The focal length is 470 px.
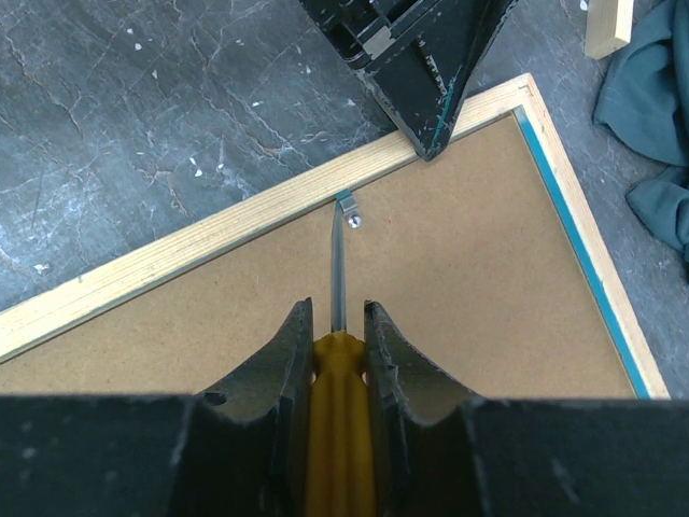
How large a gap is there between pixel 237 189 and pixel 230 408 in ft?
0.525

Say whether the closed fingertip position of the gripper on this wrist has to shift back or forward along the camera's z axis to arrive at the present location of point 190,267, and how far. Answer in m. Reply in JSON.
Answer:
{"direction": "forward", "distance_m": 0.050}

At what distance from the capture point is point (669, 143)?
29.6 centimetres

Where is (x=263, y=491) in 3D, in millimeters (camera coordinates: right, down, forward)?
(-10, 30, 59)

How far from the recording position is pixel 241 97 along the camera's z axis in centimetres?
21.8

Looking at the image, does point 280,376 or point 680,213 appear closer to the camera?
point 280,376

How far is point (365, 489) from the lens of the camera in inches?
3.73

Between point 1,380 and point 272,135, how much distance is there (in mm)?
150

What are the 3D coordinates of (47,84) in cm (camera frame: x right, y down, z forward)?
(-12.3, -7.2, 19.2)

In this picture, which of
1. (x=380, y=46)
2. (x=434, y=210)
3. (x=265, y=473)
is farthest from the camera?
(x=434, y=210)

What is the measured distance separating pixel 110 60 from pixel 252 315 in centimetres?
12.6

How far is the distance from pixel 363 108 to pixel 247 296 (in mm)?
112

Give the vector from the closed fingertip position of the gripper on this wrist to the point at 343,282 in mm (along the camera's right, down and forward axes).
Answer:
(1, -6, 63)

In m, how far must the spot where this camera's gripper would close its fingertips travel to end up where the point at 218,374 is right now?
0.082

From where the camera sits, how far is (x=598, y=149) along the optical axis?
0.287 m

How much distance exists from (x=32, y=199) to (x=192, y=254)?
68 millimetres

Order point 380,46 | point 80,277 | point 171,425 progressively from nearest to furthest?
point 171,425
point 380,46
point 80,277

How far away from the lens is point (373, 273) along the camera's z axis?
0.736ft

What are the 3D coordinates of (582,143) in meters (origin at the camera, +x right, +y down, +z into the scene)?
(0.146, -0.070, 0.283)

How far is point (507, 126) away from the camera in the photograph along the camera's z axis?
0.255 m

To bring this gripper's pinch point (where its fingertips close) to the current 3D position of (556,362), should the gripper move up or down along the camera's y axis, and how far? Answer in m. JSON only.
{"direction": "down", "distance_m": 0.040}

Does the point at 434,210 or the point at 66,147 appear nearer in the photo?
the point at 66,147

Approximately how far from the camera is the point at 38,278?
187mm

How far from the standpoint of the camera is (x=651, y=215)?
0.945 ft

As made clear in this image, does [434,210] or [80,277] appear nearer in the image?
[80,277]

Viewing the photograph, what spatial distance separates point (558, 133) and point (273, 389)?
0.261 metres

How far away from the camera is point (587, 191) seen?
28.2 centimetres
